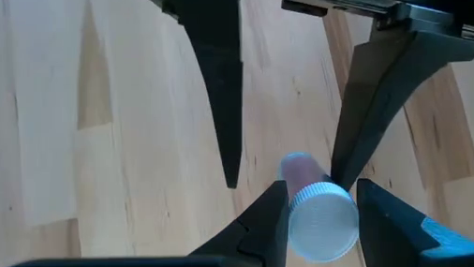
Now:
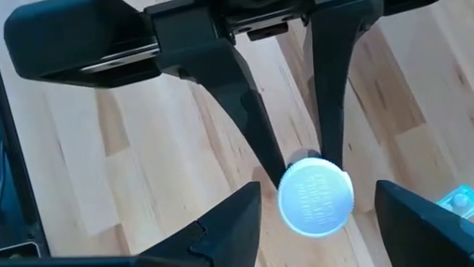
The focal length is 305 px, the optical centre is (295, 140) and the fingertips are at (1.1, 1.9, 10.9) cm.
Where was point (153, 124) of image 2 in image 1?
[149, 101]
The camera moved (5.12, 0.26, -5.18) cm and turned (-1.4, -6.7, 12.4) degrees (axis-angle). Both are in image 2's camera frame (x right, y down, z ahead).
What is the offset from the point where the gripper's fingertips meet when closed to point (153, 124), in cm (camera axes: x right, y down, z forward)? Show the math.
Same point in image 1: (149, 101)
Lens distortion: small
With the camera's turn undone = (149, 101) rotated by (1.4, 6.7, -12.4) degrees = (185, 123)
Shift in x = 185 − 153 = 32 px
Pixels from centre = 185 − 295 = -110 px
Depth = (focal length × move right − pixels from centre × move ahead) / shift = (305 × 5.12 − (-110) × (-5.18)) / 32 = (1561.6 − 569.8) / 32 = 991.8 / 32 = 31.0 cm
Right of the camera = (x − centre x) × depth / focal length = (153 − 295) × 31.0 / 305 = -14.4 cm
Down from the camera = (y − centre y) × depth / focal length = (124 − 140) × 31.0 / 305 = -1.6 cm
Offset = (right, down, depth) − fingertips = (-14.4, -1.6, 31.0) − (1.1, 1.9, 10.9) = (-15.5, -3.5, 20.1) cm
Would closing now pinch that exact spot? no
